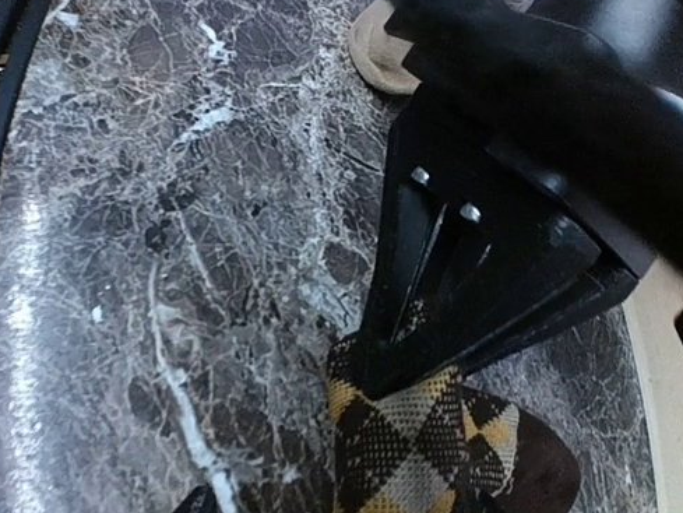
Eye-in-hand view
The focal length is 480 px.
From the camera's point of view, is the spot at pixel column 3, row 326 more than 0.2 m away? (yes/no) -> No
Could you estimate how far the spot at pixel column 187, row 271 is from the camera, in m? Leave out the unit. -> 0.153
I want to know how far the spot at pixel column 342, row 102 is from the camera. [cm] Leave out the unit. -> 21.2
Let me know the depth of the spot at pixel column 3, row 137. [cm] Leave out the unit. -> 14.7
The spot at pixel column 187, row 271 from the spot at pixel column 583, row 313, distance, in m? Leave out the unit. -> 0.122
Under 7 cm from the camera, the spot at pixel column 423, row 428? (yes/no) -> No
